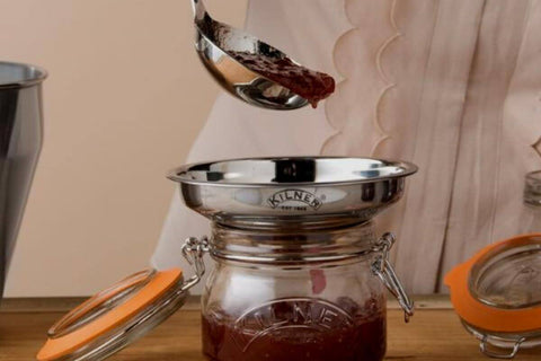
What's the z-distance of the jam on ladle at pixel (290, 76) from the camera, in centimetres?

I'd estimate 97.0 centimetres.

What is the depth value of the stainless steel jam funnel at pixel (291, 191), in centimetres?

About 82.7 centimetres from the camera.

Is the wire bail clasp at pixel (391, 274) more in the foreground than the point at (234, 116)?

Yes.

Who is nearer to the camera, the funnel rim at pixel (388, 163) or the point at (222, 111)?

The funnel rim at pixel (388, 163) is in front.

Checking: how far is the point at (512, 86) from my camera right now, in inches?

Roughly 44.6 inches from the viewpoint.

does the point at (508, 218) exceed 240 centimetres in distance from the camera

No.

